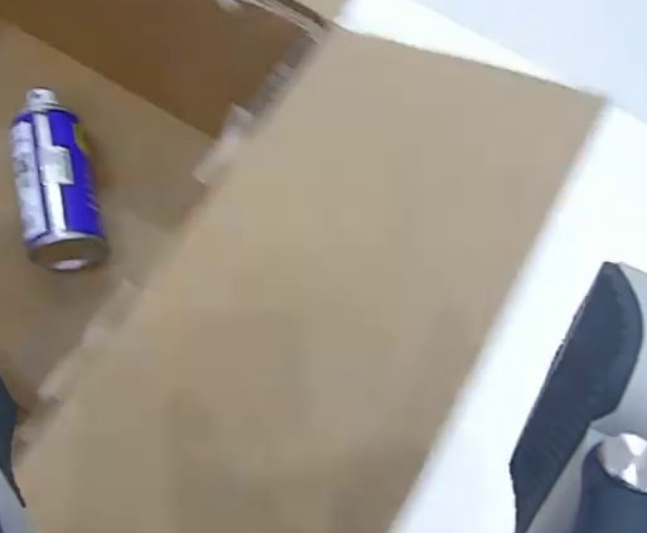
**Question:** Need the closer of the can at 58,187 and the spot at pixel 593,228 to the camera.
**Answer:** The can at 58,187.

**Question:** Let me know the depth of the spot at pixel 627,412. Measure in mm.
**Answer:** 80 millimetres.

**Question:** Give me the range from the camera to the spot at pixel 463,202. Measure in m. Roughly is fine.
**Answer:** 0.22 metres.

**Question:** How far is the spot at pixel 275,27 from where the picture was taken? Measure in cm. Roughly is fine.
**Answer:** 28 centimetres.

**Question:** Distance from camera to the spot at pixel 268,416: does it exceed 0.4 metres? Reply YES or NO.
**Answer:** NO.

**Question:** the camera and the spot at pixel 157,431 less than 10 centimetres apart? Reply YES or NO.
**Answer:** NO.

